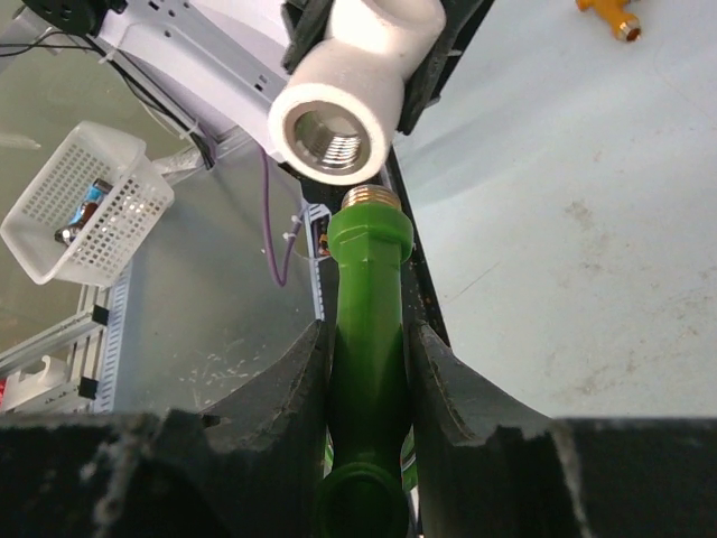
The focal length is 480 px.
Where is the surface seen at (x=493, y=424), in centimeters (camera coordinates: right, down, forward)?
(2.0, 2.3, 7.1)

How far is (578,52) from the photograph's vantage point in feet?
1.866

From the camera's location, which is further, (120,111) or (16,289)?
(16,289)

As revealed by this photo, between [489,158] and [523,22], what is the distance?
0.737 feet

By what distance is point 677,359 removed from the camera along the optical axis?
376 millimetres

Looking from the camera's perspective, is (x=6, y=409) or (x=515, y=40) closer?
(x=515, y=40)

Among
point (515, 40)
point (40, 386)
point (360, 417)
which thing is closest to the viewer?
point (360, 417)

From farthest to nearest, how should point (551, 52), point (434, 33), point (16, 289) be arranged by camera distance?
point (16, 289) → point (551, 52) → point (434, 33)

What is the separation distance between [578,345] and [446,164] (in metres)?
0.273

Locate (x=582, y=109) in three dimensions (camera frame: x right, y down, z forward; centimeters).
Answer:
(24.9, -17.8, 52.9)

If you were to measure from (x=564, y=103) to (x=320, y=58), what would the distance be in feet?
1.597

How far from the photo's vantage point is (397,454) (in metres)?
0.111

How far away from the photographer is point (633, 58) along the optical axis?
0.526 m

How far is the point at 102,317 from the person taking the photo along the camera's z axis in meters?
0.772

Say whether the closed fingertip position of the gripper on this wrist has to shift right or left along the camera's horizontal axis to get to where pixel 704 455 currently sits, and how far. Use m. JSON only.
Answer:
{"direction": "right", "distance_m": 0.020}

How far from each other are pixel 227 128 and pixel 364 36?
2.445 ft

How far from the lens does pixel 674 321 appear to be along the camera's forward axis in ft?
1.278

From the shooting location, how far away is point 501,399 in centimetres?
8.4

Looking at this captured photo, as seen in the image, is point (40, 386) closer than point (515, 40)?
No

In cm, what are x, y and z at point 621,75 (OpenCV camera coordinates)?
(29.2, -21.5, 52.4)

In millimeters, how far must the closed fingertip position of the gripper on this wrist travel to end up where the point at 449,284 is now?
371

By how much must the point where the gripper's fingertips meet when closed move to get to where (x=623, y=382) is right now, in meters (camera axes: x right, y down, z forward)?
(0.215, 0.075, 0.239)

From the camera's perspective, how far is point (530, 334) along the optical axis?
44.3 cm

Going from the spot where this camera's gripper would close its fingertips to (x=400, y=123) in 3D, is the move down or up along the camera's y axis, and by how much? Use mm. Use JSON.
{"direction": "up", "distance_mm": 67}

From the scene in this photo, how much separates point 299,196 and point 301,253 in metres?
0.100

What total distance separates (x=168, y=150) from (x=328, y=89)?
886mm

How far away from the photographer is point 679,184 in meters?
0.438
